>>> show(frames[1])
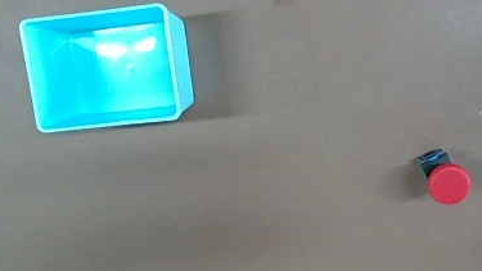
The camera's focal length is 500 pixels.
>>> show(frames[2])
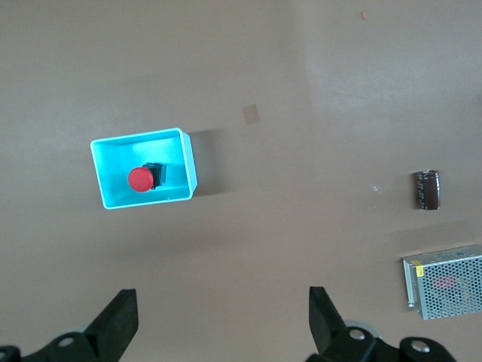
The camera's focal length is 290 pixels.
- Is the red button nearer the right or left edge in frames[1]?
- Right.
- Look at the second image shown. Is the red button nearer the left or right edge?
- Left.
